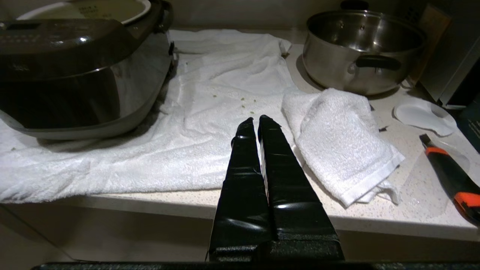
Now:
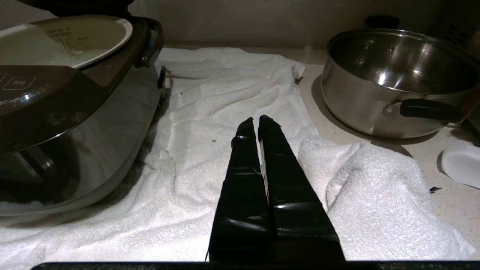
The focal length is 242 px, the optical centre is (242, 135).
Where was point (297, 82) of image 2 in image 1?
[284, 57]
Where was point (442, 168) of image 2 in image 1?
[395, 115]
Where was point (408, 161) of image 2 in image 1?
[360, 97]
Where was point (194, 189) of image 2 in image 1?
[199, 126]
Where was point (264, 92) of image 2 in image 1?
[255, 62]
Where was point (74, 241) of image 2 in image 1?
[111, 158]
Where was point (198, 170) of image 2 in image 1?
[202, 114]
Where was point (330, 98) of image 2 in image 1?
[309, 64]
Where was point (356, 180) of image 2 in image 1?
[320, 109]
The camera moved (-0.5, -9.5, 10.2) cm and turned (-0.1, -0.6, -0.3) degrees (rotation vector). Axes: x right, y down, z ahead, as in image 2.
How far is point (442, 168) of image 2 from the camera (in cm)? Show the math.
Match in image 1: (395, 115)
Lens distortion: small
With the camera's turn undone = (395, 115) rotated by (0.1, 0.6, 0.3) degrees = (399, 115)
Shift in y = 115 − 168 = -53 px
Pixels from centre = 115 − 135 = -20 px
Depth = (focal length × move down − pixels from centre × move ahead) / shift = (242 × (-9.5) − (-20) × 10.2) / (-53) = (-2299 − (-204)) / (-53) = -2095 / (-53) = 39.5 cm
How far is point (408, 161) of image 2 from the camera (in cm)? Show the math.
Match in image 1: (360, 97)
Lens distortion: small
With the camera's turn undone = (360, 97) rotated by (0.1, 0.6, 0.3) degrees = (363, 97)
Shift in y = 97 − 161 = -64 px
Pixels from centre = 97 − 135 = -38 px
Depth = (focal length × move down − pixels from centre × move ahead) / shift = (242 × (-9.5) − (-38) × 10.2) / (-64) = (-2299 − (-387.6)) / (-64) = -1911.4 / (-64) = 29.9 cm
